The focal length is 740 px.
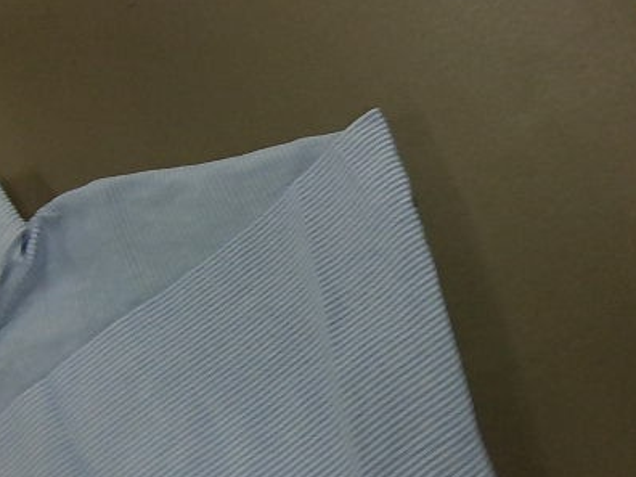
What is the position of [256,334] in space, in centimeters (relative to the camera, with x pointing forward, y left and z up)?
(32.4, 2.6, -4.1)

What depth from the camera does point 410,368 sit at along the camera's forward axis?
29.6 centimetres

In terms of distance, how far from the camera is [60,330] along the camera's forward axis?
0.36 meters

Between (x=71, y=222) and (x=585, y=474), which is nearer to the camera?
(x=585, y=474)

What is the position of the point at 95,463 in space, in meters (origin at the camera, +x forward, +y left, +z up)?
(0.336, 0.097, -0.098)

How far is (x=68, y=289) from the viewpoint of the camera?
1.184ft

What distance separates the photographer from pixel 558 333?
0.29 meters

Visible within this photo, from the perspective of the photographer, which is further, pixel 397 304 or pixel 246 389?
pixel 246 389

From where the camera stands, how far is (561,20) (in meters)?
0.31

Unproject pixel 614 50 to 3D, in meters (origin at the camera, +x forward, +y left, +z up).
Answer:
(0.298, -0.122, 0.078)

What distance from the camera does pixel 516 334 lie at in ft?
0.96

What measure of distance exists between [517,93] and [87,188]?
20.7 centimetres

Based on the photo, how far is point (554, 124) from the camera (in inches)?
11.85

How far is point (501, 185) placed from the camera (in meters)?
0.30

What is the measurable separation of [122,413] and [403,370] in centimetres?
12.9

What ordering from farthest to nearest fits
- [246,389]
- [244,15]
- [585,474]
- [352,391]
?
1. [244,15]
2. [246,389]
3. [352,391]
4. [585,474]

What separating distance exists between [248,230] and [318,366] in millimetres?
69

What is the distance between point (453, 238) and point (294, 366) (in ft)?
0.28

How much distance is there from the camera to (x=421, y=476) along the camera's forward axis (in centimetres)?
29.0

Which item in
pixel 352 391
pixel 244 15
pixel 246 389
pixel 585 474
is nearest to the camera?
pixel 585 474

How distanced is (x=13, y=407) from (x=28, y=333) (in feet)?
0.11

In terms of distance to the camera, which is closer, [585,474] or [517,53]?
[585,474]

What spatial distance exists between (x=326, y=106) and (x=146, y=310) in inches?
4.87
